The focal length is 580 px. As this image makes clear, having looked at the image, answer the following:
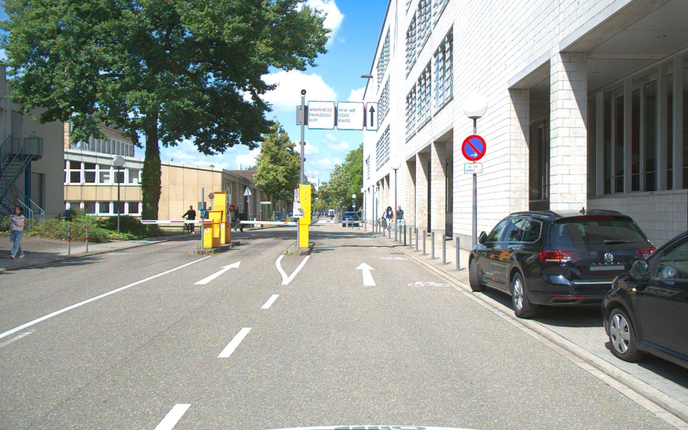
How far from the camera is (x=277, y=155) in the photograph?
64608 mm

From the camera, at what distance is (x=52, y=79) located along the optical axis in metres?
26.1

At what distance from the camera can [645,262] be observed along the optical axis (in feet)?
17.7

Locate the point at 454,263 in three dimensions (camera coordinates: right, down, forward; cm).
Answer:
(304, 143, 1678)

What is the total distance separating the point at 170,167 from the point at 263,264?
36.2 m

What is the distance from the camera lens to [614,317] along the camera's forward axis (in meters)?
6.27

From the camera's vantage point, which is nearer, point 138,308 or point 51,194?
point 138,308

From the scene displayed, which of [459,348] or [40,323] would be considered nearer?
[459,348]

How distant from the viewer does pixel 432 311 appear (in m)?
8.87

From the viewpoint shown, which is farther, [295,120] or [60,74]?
[60,74]

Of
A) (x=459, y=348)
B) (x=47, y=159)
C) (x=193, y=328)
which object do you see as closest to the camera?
(x=459, y=348)

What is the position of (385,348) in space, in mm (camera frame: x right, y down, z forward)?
(396, 1456, 6476)

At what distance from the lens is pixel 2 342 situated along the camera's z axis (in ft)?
21.7

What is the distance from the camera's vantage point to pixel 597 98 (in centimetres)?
1673

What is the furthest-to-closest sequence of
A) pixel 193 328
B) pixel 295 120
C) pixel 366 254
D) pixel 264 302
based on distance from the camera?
1. pixel 295 120
2. pixel 366 254
3. pixel 264 302
4. pixel 193 328

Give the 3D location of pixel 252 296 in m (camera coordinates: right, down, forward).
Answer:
(-1.72, 1.43, 10.22)

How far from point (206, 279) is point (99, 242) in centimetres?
1489

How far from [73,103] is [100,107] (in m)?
2.08

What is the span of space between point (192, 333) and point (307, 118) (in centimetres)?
1629

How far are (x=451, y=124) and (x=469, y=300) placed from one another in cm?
1565

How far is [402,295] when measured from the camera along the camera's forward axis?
10.6 metres

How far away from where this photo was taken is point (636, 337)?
18.9 ft

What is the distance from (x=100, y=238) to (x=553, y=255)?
22568mm
